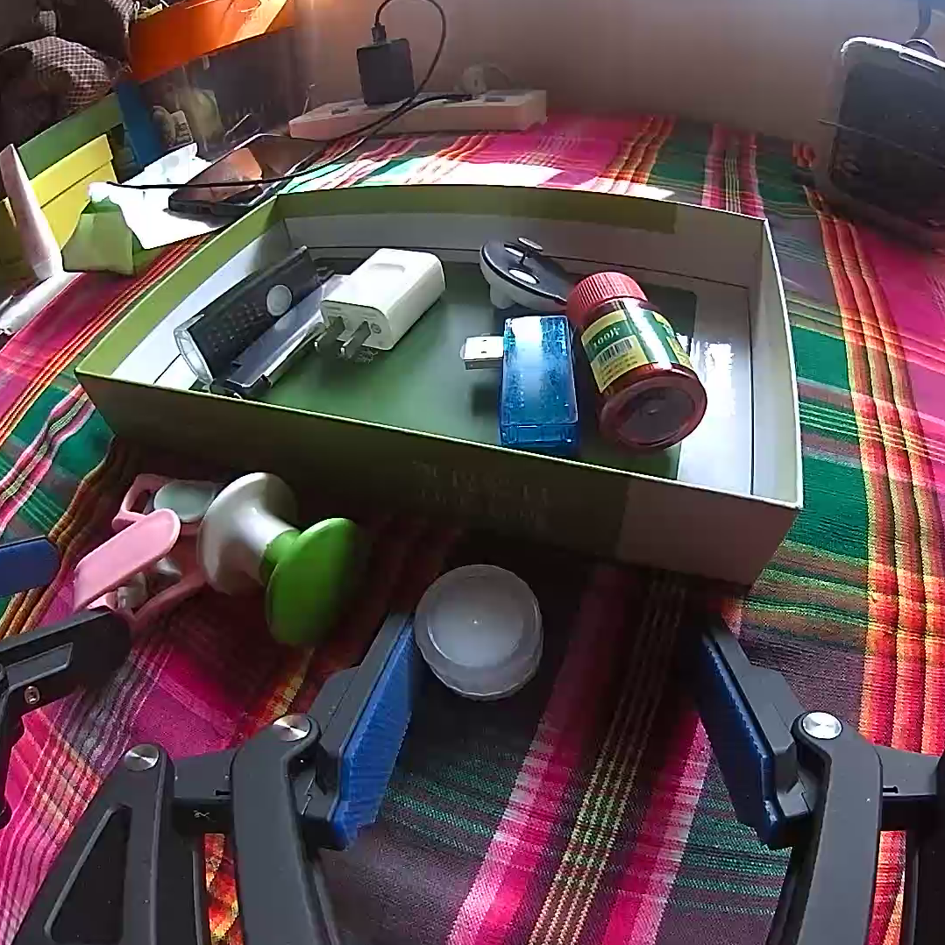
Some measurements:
**Towing the power strip and the white charger away from the lens together, is the white charger the trailing one?
[A] no
[B] yes**
B

**Reading the objects left to right like words in a sentence, does the red-capped bottle at (x=652, y=398) come after or before the power strip?
[A] before
[B] after**
B

**Suppose scene points in front of the lens get negative z values. Which object's z is the maximum of the two, the power strip or the white charger?
[A] the power strip
[B] the white charger**
B

**Suppose the power strip is to be moved into the red-capped bottle at (x=652, y=398)'s column of the photo. Is the needed shift toward the right?
[A] no
[B] yes**
B

**If you cropped rows off the bottom of the photo one at a time, which of the white charger or the white round cap at (x=477, y=619) would disappear first?
[A] the white round cap
[B] the white charger**
A

